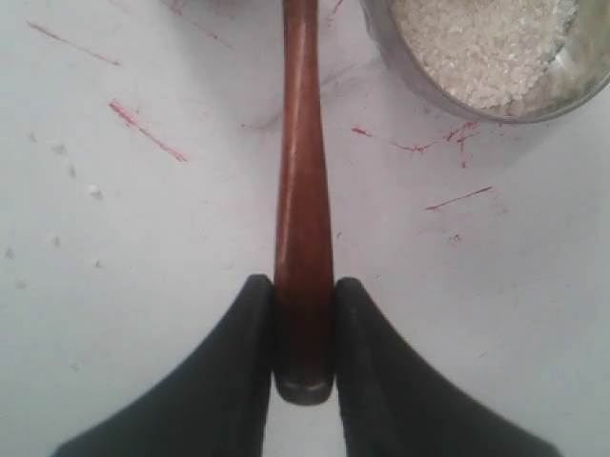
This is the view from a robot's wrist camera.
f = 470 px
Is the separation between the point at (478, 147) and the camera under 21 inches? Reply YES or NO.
YES

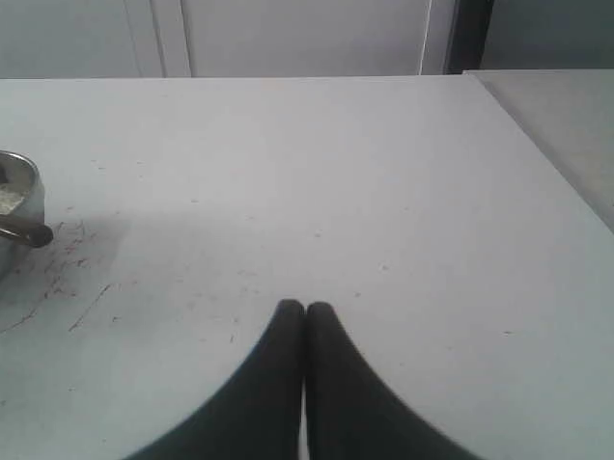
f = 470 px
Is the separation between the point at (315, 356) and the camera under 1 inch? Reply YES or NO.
NO

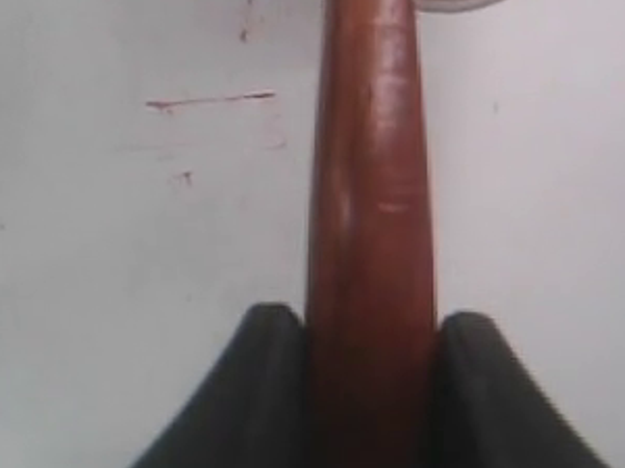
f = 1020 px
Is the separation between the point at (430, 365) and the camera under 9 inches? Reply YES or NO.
YES

